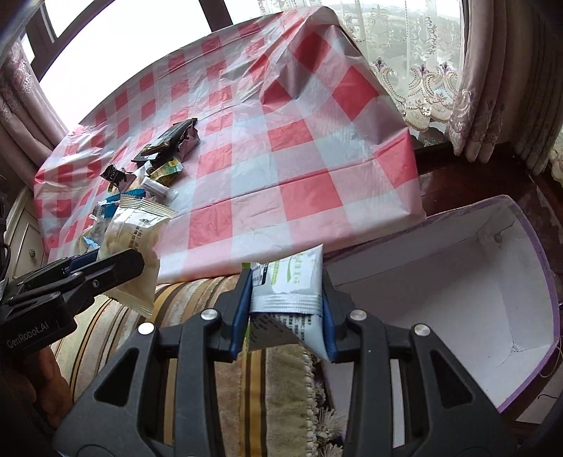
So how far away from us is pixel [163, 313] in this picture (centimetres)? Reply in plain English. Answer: Seen from the camera, pixel [163, 313] lies at a depth of 14.1cm.
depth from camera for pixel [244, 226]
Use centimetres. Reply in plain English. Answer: The camera is separated from pixel [244, 226] by 21.6cm.
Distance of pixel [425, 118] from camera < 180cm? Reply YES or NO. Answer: YES.
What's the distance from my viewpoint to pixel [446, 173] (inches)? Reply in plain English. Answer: The estimated depth of pixel [446, 173] from the camera is 36.1in.
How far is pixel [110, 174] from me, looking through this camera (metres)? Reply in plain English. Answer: The range from the camera to pixel [110, 174] is 0.270m.
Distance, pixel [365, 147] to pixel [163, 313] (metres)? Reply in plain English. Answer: As the crow flies, pixel [365, 147] to pixel [163, 313] is 0.265m.
